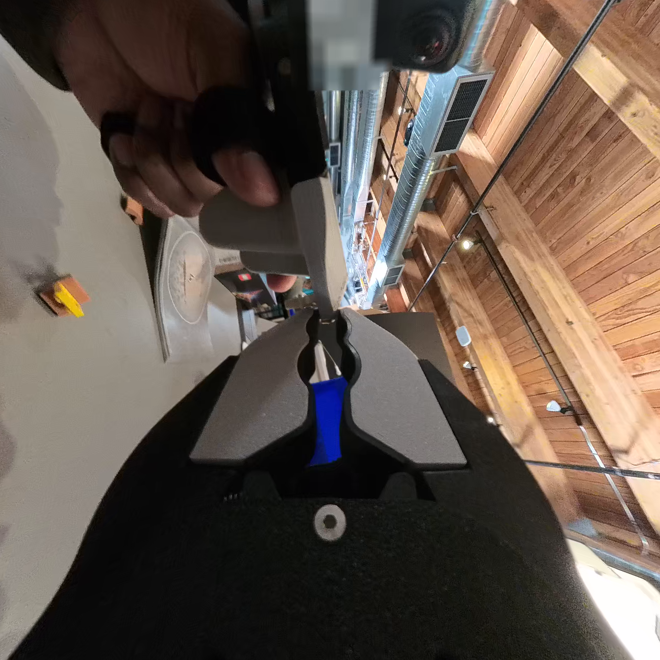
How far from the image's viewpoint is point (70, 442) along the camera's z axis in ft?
0.48

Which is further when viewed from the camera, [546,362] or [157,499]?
[546,362]

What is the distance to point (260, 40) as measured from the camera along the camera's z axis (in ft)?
0.32

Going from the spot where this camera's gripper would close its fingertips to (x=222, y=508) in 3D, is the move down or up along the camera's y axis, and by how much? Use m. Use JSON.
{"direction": "down", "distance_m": 0.042}

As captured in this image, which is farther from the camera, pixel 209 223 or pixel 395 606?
pixel 209 223

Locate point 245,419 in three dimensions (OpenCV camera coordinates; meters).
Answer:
(-0.022, 0.024, 0.073)

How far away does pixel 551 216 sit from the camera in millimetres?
2582

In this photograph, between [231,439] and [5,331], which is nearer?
[231,439]

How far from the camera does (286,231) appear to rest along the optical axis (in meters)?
0.11

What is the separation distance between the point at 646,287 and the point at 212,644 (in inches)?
120.09

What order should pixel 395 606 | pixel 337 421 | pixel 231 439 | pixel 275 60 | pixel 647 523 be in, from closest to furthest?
pixel 395 606 < pixel 231 439 < pixel 275 60 < pixel 337 421 < pixel 647 523

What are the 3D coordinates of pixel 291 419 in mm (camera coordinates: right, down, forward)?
(-10, 24, 73)

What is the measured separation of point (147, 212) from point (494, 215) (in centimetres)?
330.1

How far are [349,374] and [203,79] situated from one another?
12.5 cm

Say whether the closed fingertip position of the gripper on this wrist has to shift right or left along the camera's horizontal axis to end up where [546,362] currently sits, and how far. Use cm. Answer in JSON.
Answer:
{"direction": "right", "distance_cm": 226.4}

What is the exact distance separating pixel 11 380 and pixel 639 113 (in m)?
2.68

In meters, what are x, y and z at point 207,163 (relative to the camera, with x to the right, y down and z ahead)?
(-0.048, -0.066, 0.109)

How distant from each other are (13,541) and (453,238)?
3.58 meters

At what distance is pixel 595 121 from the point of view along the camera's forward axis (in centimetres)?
208.3

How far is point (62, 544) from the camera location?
0.427ft

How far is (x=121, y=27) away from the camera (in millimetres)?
107

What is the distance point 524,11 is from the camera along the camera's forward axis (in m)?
2.05

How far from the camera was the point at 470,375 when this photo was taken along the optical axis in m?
4.58

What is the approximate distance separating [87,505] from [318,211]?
191mm

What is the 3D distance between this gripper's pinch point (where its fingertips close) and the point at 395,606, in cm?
11.5

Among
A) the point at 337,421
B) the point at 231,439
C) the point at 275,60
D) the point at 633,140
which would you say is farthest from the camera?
the point at 633,140

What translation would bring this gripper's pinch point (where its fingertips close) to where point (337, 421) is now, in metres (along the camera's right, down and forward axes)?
(0.009, 0.107, 0.153)
